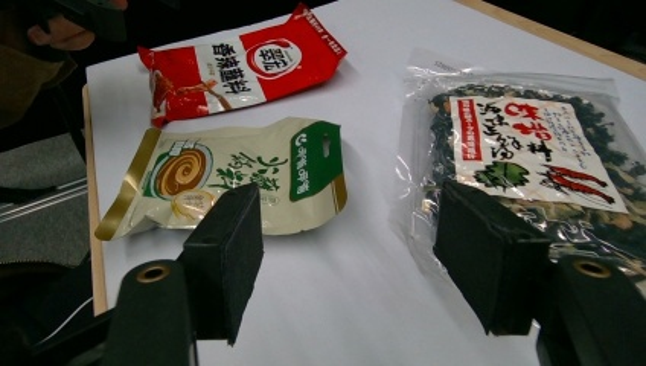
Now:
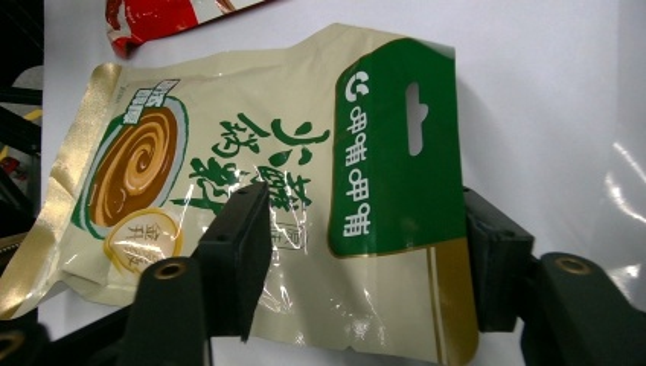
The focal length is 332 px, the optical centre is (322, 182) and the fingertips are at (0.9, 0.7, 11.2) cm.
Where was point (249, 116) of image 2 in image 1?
[245, 153]
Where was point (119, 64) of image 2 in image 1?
[159, 130]
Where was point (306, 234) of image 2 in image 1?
[278, 198]
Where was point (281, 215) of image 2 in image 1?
[265, 192]
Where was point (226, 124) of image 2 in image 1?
[233, 155]
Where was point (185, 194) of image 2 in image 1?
[214, 182]
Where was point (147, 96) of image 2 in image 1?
[182, 144]
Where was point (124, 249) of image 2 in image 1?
[183, 204]
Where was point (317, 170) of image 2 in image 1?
[282, 174]
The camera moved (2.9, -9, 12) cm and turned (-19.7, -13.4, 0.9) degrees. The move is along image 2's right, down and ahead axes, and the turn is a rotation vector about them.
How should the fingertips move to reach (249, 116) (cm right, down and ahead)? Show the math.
Match in image 1: (245, 153)
Lens distortion: small
Corrected for the turn = (245, 153) rotated by (19.7, 13.4, -0.9) degrees = (320, 32)
Parallax in y = 32 - 116 = -84 px
Pixels from centre = 32 - 182 = -150 px
Depth = (focal length × move down - pixels from centre × move ahead) / parallax = (332 × (-9) - (-150) × 12) / (-84) = (-2988 - (-1800)) / (-84) = -1188 / (-84) = 14.1 cm
Right of the camera = (x - centre x) × depth / focal length = (249 - 322) × 14.1 / 332 = -3.1 cm
Down from the camera = (y - centre y) × depth / focal length = (116 - 182) × 14.1 / 332 = -2.8 cm
From the fingertips = (right, down, depth) - fingertips = (-3.1, -2.8, 14.1) - (0.9, 0.7, 11.2) = (-4.0, -3.5, 2.9) cm
If I closed now, would that point be between the fingertips? no
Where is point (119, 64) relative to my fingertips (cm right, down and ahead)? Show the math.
Match in image 1: (159, 130)
Lens distortion: small
Corrected for the turn = (159, 130) rotated by (19.7, 13.4, -0.9) degrees = (233, 13)
Parallax in x = 233 - 119 = 114 px
Pixels from centre = 233 - 322 = -89 px
Depth = (focal length × move right - pixels from centre × move ahead) / parallax = (332 × 2.9 - (-89) × 12) / 114 = (962.8 - (-1068)) / 114 = 2030.8 / 114 = 17.8 cm
Right of the camera = (x - centre x) × depth / focal length = (119 - 322) × 17.8 / 332 = -10.9 cm
Down from the camera = (y - centre y) × depth / focal length = (64 - 182) × 17.8 / 332 = -6.3 cm
From the fingertips = (right, down, depth) - fingertips = (-10.9, -6.3, 17.8) - (0.9, 0.7, 11.2) = (-11.8, -7.0, 6.6) cm
If I closed now, would that point be between the fingertips? no
